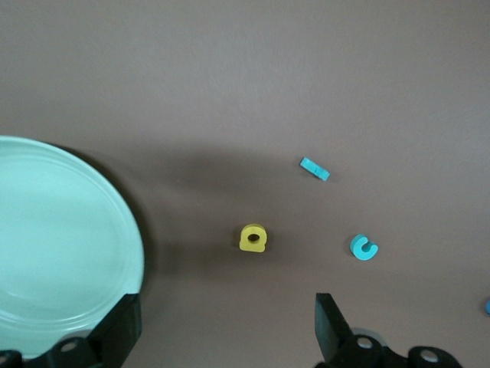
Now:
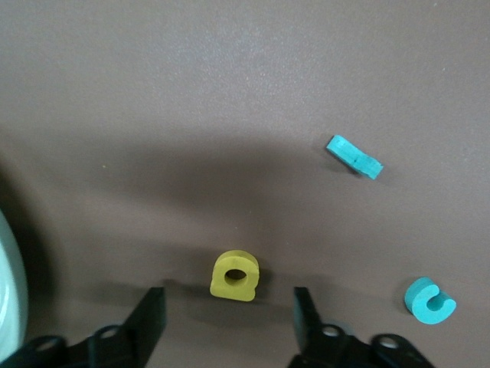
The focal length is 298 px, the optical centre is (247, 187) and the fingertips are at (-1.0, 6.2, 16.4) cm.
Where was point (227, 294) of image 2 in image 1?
[249, 248]
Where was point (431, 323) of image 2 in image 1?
[365, 259]
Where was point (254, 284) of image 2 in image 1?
[264, 242]
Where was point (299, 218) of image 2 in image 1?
[287, 203]
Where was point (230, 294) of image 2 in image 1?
[250, 248]
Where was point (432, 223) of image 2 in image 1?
[362, 203]
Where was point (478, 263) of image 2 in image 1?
[389, 223]
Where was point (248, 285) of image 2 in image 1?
[261, 243]
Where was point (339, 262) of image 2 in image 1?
[311, 228]
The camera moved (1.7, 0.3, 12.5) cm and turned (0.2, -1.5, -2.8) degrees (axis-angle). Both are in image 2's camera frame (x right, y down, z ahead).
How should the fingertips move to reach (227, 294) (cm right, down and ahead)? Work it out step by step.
In image 1: (249, 248)
Lens distortion: small
Corrected for the turn = (249, 248) rotated by (-0.2, 1.5, 2.8) degrees = (254, 249)
Shift in y = 249 − 294 = -45 px
Pixels from centre = 249 − 187 = 62 px
Depth = (focal length × move down − pixels from centre × move ahead) / shift = (298 × 0.3 − 62 × 12.5) / (-45) = (89.4 − 775) / (-45) = -685.6 / (-45) = 15.2 cm
Right of the camera = (x − centre x) × depth / focal length = (227 − 247) × 15.2 / 298 = -1.0 cm
Down from the camera = (y − centre y) × depth / focal length = (294 − 187) × 15.2 / 298 = 5.5 cm
From the fingertips = (right, down, depth) − fingertips = (-1.0, 5.5, 15.2) − (-1.0, 6.2, 16.4) = (0.0, -0.7, -1.2) cm
Between the fingers? yes
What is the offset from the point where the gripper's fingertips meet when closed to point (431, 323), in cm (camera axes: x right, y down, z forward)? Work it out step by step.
In image 1: (365, 259)
Lens distortion: small
Corrected for the turn = (365, 259) rotated by (-0.2, 1.5, 2.8) degrees = (370, 267)
Shift in x = 370 − 431 = -61 px
Pixels from centre = 370 − 247 = 123 px
Depth = (focal length × move right − pixels from centre × move ahead) / shift = (298 × 1.7 − 123 × 12.5) / (-61) = (506.6 − 1537.5) / (-61) = -1030.9 / (-61) = 16.9 cm
Right of the camera ≈ 10.6 cm
Down from the camera ≈ 7.8 cm
From the fingertips = (right, down, depth) − fingertips = (10.6, 7.8, 16.9) − (-1.0, 6.2, 16.4) = (11.6, 1.6, 0.5) cm
Between the fingers? no
